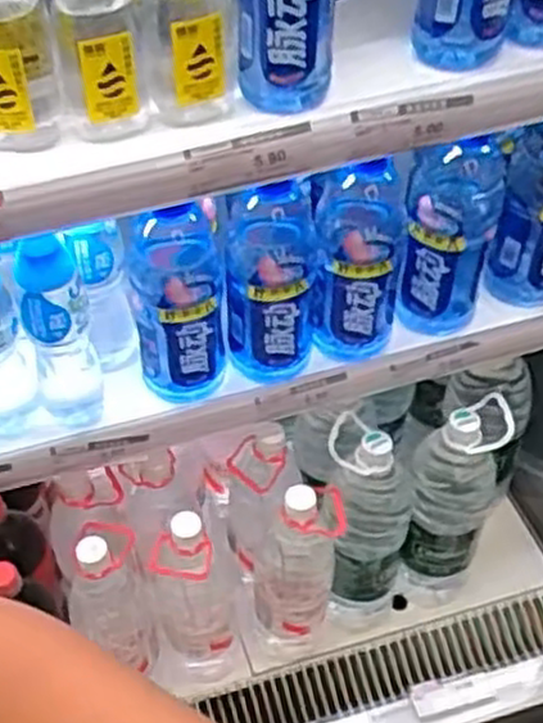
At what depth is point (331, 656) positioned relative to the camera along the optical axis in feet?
3.751

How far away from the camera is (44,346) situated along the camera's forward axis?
810 millimetres

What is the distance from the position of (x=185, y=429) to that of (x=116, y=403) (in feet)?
0.351

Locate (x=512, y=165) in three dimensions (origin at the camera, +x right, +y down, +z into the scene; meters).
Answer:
(0.235, -0.192, 0.920)

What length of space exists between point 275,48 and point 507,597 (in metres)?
0.828

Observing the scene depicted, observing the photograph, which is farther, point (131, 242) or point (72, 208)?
point (131, 242)

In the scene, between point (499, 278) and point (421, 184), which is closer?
point (421, 184)

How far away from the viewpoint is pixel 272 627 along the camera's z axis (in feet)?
3.551

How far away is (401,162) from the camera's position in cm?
86.7

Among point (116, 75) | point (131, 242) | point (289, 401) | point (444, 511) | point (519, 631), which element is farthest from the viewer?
point (519, 631)

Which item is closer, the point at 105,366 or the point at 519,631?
the point at 105,366

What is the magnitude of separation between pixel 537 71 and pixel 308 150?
0.200 metres

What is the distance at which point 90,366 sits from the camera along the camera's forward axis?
869 millimetres

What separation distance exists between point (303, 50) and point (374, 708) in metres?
0.804

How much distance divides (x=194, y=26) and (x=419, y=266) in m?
0.369

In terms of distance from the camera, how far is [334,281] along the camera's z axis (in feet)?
2.847

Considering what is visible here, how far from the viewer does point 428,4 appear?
74.0 cm

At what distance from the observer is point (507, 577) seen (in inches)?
48.32

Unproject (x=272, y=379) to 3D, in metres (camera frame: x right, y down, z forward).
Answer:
(0.000, 0.019, 0.937)

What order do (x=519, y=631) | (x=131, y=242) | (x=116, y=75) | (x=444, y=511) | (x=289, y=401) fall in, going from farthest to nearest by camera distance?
(x=519, y=631)
(x=444, y=511)
(x=289, y=401)
(x=131, y=242)
(x=116, y=75)

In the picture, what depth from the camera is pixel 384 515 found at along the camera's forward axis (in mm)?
1088

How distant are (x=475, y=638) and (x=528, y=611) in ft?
0.267

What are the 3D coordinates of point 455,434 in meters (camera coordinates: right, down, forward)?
(0.196, 0.080, 0.989)
